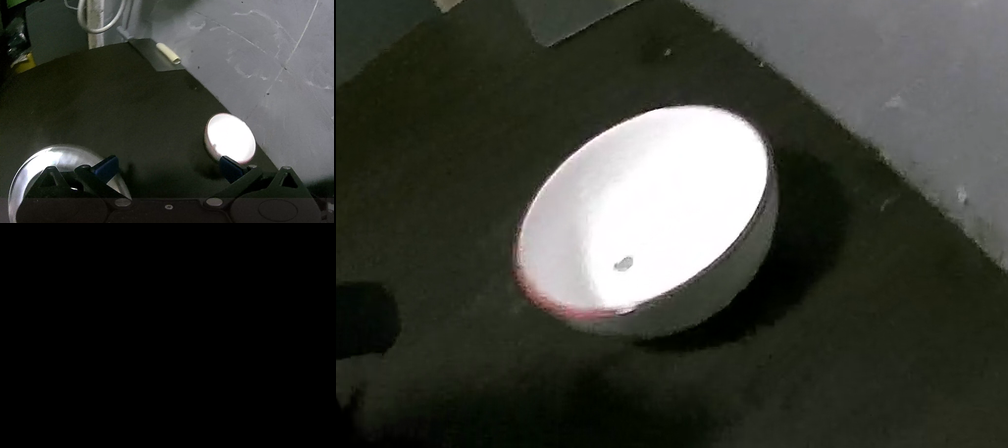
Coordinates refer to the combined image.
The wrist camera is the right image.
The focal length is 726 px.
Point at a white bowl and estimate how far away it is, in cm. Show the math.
Pixel: (652, 225)
Endpoints: (560, 318), (754, 125)
Size in pixels = sqrt((754 - 560)^2 + (318 - 125)^2) = 274 px
Real size: about 8.6 cm
Distance from the camera = focal length * real size / size in pixels = 726 * 8.6 / 274 = 22.8 cm
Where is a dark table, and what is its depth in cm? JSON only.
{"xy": [445, 298], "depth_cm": 30.0}
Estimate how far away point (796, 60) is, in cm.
28.2
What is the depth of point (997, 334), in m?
0.192
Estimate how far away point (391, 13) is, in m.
1.089
